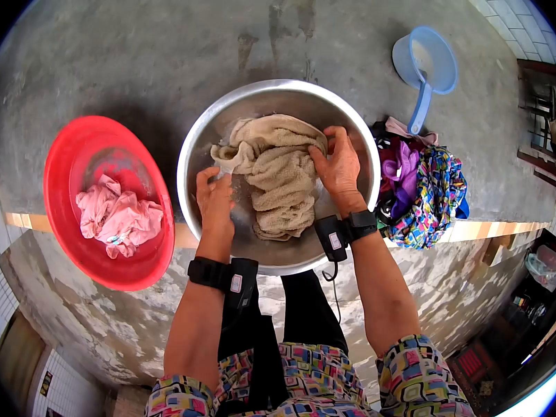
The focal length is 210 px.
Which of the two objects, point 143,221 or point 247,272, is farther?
point 143,221

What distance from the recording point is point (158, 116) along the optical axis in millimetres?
354

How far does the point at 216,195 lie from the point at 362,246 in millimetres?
221

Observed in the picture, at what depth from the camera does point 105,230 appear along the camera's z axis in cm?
33.1

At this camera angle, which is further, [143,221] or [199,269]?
[143,221]

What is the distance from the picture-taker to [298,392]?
9.59 inches

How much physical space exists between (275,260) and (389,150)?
1.055 feet

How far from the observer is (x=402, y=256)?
3.830 feet

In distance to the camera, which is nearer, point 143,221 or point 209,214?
point 209,214

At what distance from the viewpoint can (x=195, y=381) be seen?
0.586ft

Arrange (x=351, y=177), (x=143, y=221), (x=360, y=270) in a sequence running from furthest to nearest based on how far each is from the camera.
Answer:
(x=143, y=221), (x=351, y=177), (x=360, y=270)

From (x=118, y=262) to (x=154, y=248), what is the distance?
0.390 feet

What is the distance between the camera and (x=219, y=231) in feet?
0.919

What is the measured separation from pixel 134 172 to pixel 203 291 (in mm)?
296

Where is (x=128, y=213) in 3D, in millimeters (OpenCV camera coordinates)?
(-303, 7, 354)

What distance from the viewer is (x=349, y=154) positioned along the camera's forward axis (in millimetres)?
319

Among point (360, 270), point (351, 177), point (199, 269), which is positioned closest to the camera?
point (199, 269)

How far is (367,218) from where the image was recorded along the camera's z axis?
288 millimetres

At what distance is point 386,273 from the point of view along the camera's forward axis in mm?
264

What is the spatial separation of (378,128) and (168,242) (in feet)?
1.574

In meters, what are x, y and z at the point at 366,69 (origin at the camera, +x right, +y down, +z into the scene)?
(0.188, -0.301, 0.362)

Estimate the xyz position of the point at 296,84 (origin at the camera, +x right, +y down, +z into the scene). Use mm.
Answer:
(27, -186, 280)

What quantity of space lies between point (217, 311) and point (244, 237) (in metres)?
0.196
